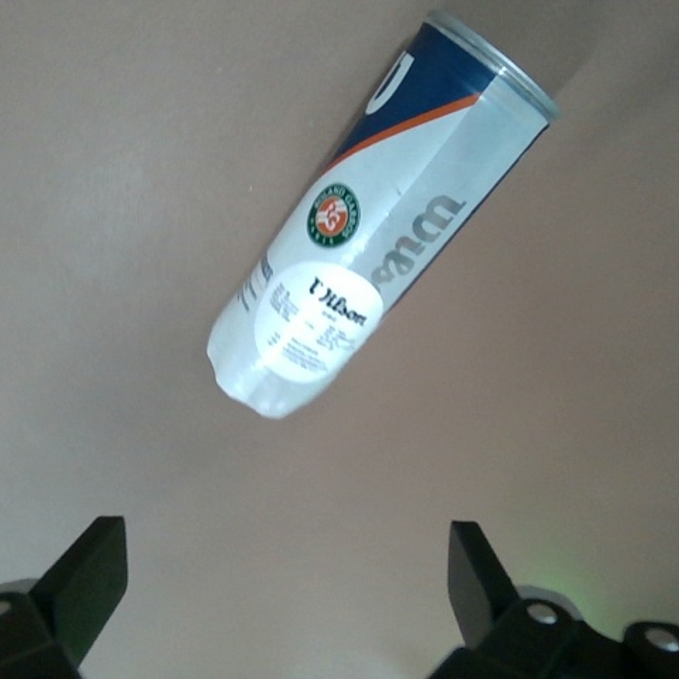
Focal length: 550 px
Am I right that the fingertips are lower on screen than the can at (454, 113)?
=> Yes
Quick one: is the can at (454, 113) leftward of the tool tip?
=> No
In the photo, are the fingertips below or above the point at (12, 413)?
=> Below
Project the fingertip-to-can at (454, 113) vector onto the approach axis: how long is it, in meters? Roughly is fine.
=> 0.08 metres
